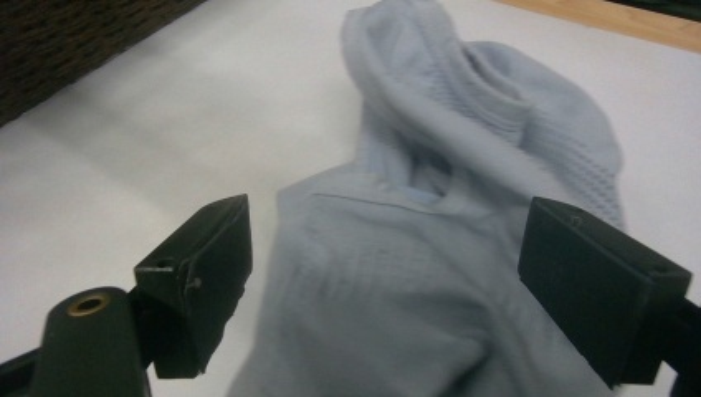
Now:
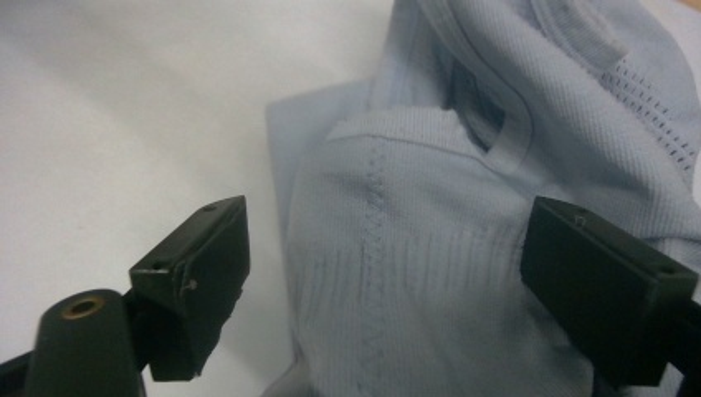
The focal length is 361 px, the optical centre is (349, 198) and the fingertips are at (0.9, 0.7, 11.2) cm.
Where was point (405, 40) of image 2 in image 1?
[375, 129]
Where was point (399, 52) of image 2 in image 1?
[371, 137]
